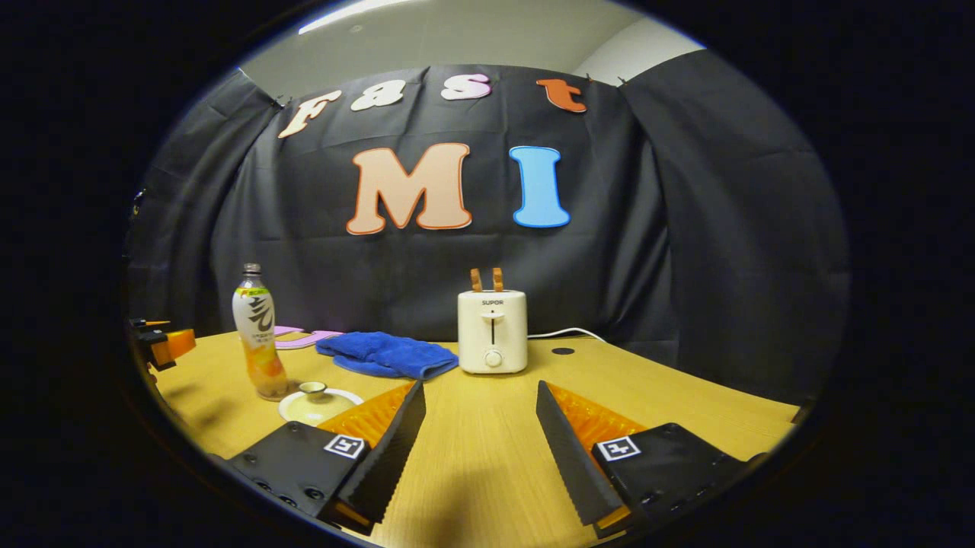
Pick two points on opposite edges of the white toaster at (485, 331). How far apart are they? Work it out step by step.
True size ~ 12.4 cm
Edges: (458, 331), (526, 331)
Apparent size = 526 - 458 = 68 px
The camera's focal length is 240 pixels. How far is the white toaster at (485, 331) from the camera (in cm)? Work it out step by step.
Depth = focal length * true size / apparent size = 240 * 12.4 / 68 = 43.8 cm
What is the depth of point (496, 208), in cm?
66.7
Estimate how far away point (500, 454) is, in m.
0.185
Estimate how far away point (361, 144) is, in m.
0.633
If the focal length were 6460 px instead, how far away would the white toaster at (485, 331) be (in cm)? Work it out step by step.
Depth = focal length * true size / apparent size = 6460 * 12.4 / 68 = 1178.0 cm
